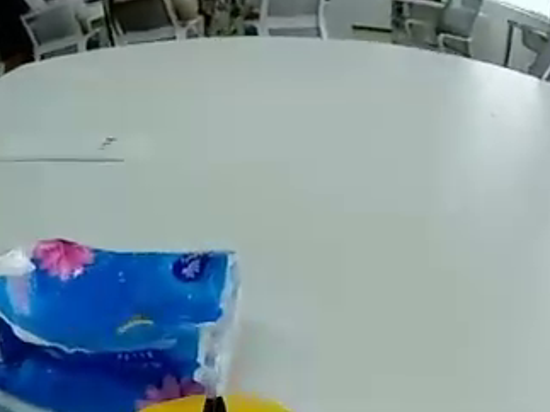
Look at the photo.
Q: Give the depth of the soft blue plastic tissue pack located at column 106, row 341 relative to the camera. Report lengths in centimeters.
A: ~13.4 cm
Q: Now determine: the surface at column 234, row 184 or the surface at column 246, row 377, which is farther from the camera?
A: the surface at column 234, row 184
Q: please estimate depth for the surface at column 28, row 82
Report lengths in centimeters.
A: ~67.2 cm
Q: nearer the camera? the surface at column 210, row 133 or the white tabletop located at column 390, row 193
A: the white tabletop located at column 390, row 193
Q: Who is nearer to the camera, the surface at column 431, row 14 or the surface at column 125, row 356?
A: the surface at column 125, row 356
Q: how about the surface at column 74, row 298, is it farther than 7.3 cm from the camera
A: yes
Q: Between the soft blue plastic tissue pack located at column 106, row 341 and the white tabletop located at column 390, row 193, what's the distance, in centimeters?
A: ~23.7 cm
